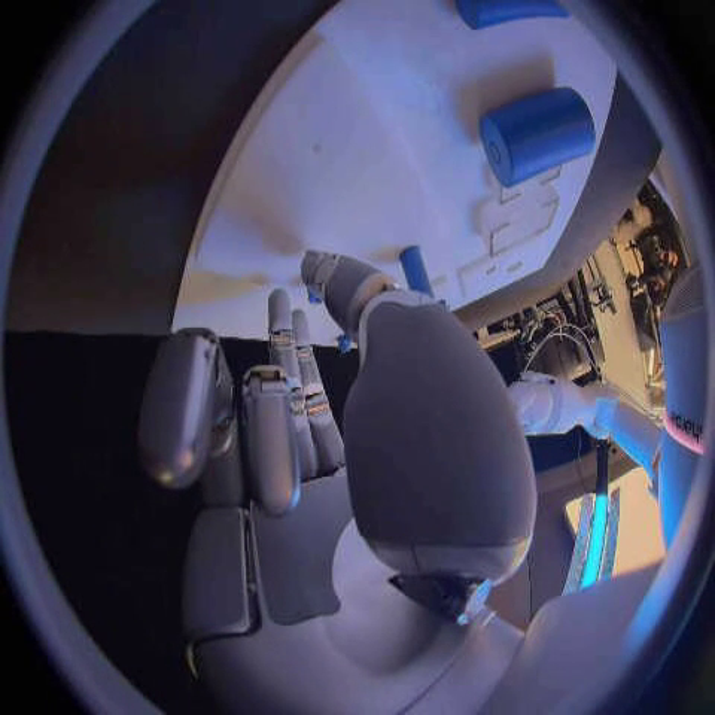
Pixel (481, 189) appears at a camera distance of 10.3 centimetres.
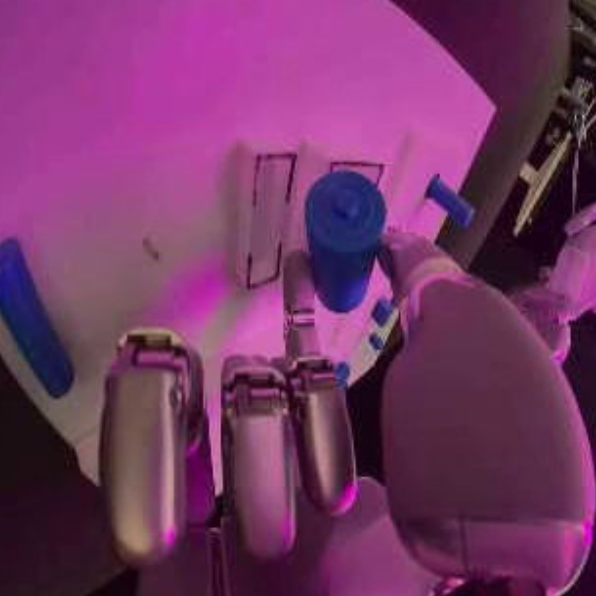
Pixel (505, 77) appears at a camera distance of 18.2 centimetres.
